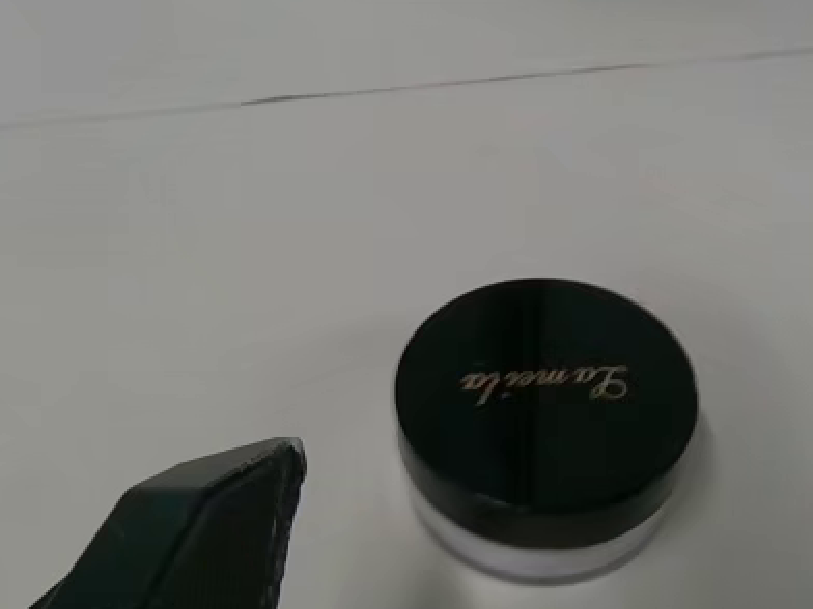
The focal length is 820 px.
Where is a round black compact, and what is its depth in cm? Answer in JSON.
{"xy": [544, 394], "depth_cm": 15.1}
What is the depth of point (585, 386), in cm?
15.2
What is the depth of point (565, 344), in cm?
15.8
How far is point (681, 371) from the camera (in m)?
0.15
